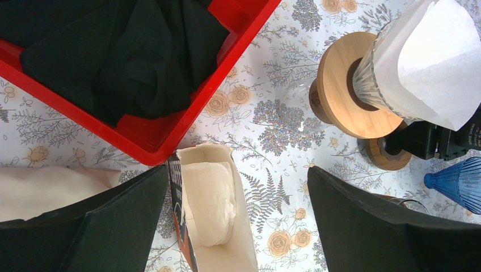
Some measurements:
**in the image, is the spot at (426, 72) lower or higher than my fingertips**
The spot at (426, 72) is higher in the image.

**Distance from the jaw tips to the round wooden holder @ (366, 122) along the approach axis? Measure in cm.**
Something like 10.2 centimeters.

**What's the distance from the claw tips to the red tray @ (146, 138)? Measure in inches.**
It measures 8.7 inches.

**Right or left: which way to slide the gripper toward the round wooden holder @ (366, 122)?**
That's right.

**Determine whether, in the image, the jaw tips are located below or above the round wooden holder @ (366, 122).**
In the image, the jaw tips are below the round wooden holder @ (366, 122).

